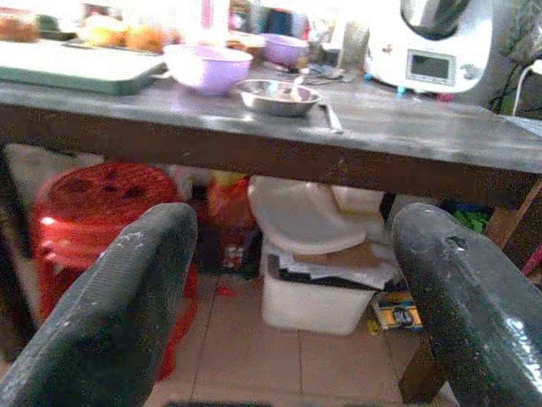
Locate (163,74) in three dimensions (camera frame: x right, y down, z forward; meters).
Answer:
(-0.206, -0.242, 0.638)

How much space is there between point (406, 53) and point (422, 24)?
90 mm

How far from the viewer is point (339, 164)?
505 millimetres

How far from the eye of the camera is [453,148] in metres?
0.49

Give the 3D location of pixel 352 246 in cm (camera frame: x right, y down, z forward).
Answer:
(22.7, 12.2, 98.5)

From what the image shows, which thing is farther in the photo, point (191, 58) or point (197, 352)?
point (197, 352)

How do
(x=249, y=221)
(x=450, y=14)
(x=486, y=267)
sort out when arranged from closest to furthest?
(x=486, y=267) < (x=450, y=14) < (x=249, y=221)

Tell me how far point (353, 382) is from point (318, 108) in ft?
2.44

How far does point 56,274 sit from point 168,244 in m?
0.83

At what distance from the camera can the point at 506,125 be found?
67.1 cm

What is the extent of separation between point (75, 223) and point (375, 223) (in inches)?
32.75

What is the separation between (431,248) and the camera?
0.08 metres

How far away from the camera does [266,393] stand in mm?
868

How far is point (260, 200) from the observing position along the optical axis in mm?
1074

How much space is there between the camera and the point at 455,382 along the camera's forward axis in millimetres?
69

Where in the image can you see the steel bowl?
(277, 95)

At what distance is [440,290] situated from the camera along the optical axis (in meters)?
0.07

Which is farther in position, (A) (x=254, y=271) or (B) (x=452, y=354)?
(A) (x=254, y=271)
